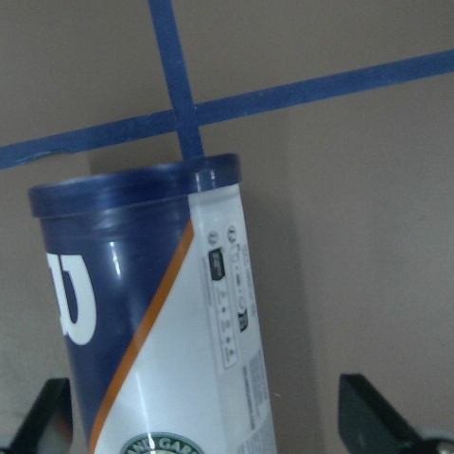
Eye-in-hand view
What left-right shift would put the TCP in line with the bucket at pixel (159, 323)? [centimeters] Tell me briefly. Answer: Taken left-right from the claw, the bucket at pixel (159, 323) is located 1.5 cm left.
